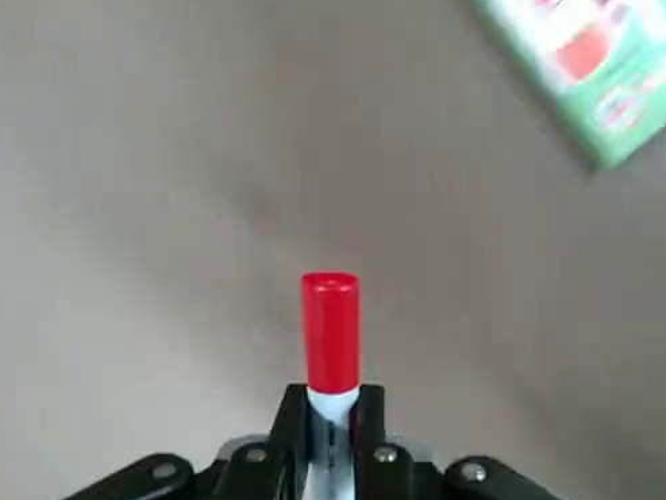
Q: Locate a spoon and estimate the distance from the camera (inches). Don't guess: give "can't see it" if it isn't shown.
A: can't see it
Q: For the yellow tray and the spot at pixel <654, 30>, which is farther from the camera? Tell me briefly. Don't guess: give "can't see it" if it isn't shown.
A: can't see it
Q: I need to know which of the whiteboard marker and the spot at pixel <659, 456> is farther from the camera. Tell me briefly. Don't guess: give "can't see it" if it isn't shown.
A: That's the spot at pixel <659, 456>.
